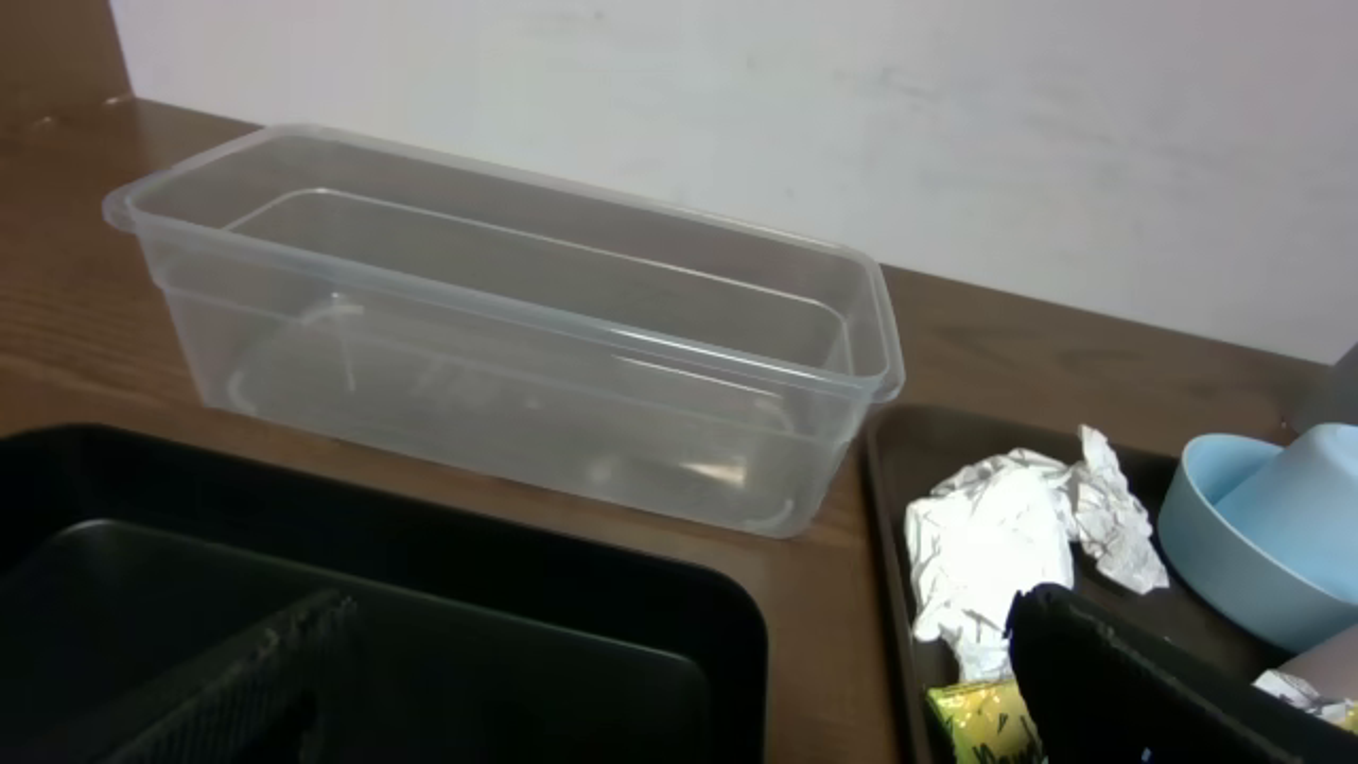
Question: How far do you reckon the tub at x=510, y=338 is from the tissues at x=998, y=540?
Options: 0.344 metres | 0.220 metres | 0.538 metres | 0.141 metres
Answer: 0.220 metres

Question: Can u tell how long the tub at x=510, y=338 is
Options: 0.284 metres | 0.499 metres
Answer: 0.284 metres

